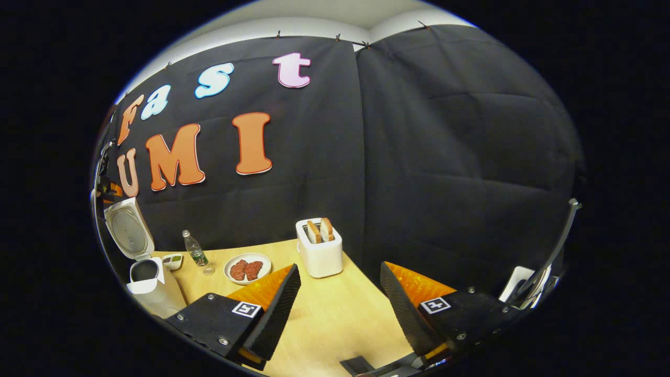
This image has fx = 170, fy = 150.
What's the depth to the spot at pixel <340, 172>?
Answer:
Roughly 824 millimeters
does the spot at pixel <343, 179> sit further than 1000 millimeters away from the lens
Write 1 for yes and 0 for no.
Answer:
0
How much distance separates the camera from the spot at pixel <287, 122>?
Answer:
Roughly 655 millimeters
